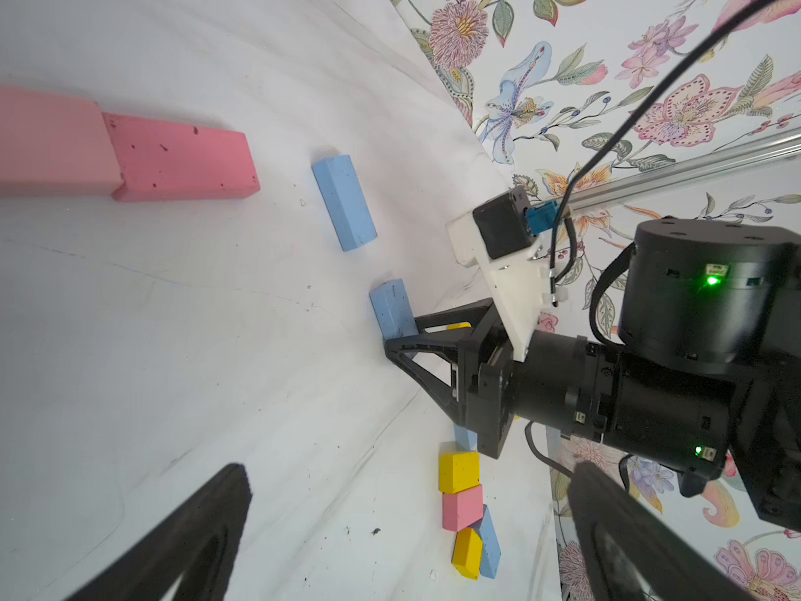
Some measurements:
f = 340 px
### Counting pixel rows from the top of the image, which of the long pink block at <179, 161> or the small blue block at <483, 527> has the higher row index? Format: JSON
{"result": "the small blue block"}

### Would the yellow block at <467, 556> take up more of the picture if it were relocated to the long pink block at <179, 161>'s position? Format: JSON
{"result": "yes"}

### Gripper's trailing side when heading for the yellow block at <467, 556>, camera view: right or left? Format: JSON
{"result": "left"}

### Loading items starting from the right side of the image, is the small blue block at <483, 527> loaded after or before the long pink block at <179, 161>? Format: JSON
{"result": "before"}

### If a conveyor moved the long pink block at <179, 161> sideways until it reached the gripper, would it carry the long pink block at <179, 161> right or left in the camera image? Format: JSON
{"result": "right"}

### If a fog effect that thickens with distance were added to this image, which of the small blue block at <483, 527> or the long pink block at <179, 161> would stay more clearly visible? Format: JSON
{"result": "the long pink block"}

